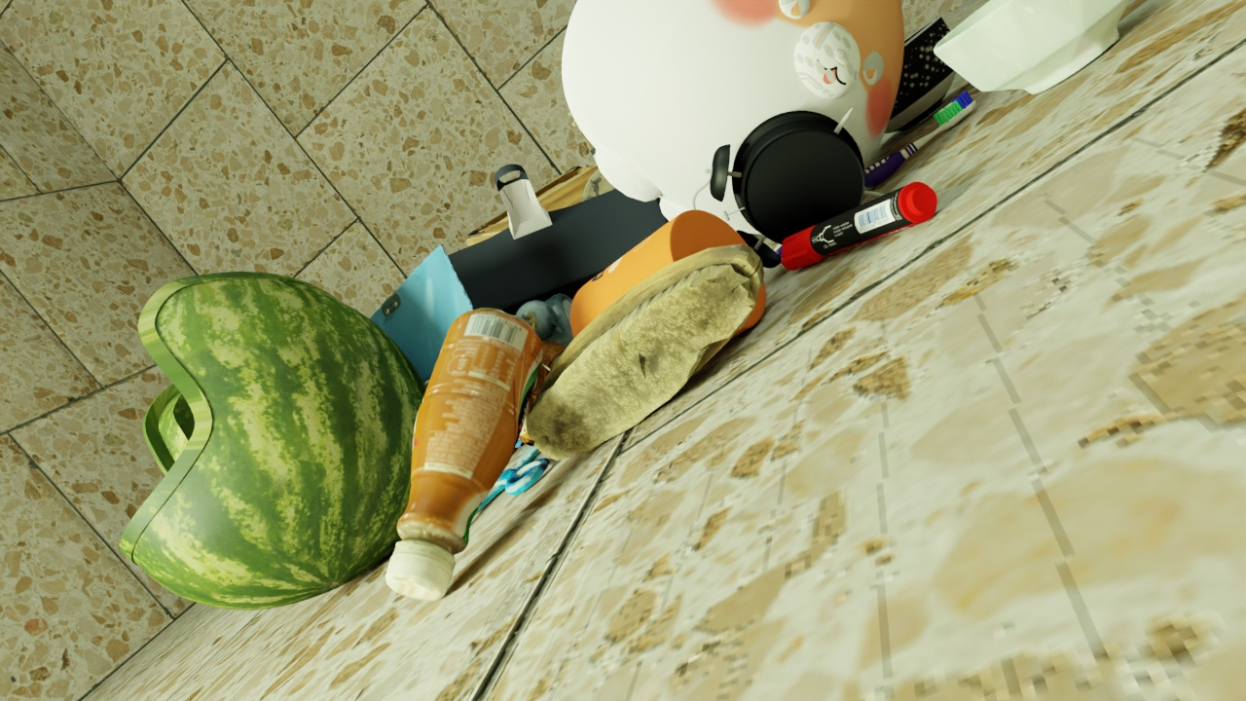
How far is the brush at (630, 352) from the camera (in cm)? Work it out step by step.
Edge pixels: (534, 444), (756, 253)
Real span parallel to the image plane ≈ 16.3 cm
Apparent span = sqrt((756 - 534)^2 + (444 - 253)^2) = 293 px
Focal length ≈ 890 px
Depth = focal length * real span / apparent span = 890 * 16.3 / 293 = 49.5 cm
